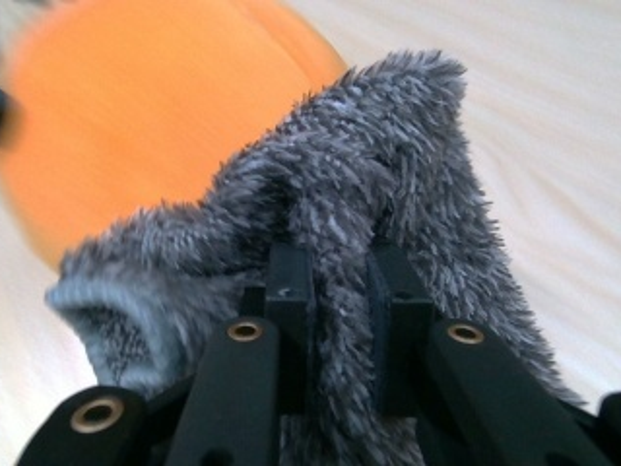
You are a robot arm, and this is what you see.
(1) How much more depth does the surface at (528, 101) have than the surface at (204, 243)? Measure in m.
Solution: 0.133m
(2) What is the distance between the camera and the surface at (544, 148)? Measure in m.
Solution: 0.205m
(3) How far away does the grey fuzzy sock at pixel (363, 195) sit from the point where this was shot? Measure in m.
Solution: 0.093m
